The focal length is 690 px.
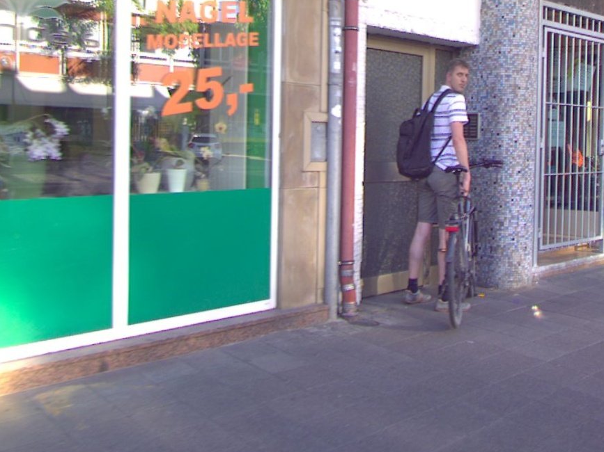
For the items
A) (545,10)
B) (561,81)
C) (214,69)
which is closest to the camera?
(214,69)

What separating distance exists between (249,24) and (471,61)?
248 centimetres

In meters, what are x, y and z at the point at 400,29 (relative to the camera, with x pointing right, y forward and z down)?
(0.83, 5.73, -1.61)

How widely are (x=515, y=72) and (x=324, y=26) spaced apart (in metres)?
2.13

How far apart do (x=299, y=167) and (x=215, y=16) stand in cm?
134

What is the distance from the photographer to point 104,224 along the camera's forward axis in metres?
4.14

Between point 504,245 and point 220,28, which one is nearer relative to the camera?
point 220,28

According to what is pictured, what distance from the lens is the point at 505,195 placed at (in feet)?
20.6

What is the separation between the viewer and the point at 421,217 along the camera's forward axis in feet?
18.4

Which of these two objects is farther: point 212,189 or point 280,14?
point 212,189

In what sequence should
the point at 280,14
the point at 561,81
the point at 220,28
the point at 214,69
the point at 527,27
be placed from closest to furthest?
the point at 214,69 < the point at 280,14 < the point at 220,28 < the point at 527,27 < the point at 561,81

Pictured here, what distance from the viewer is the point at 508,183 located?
246 inches

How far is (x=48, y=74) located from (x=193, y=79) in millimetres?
4256

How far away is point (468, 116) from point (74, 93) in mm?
4903

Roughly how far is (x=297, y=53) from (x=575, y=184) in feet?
16.7

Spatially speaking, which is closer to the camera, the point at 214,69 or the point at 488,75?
the point at 214,69

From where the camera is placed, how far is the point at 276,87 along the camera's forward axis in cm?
484

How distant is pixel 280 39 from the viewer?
4835mm

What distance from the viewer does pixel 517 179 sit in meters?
6.25

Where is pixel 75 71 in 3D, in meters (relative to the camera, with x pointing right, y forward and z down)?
(-2.64, 8.11, -1.74)

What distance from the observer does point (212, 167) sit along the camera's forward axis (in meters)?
5.40

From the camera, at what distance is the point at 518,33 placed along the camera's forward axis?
6074 millimetres

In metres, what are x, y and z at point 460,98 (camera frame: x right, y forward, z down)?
(1.26, 5.36, -0.98)
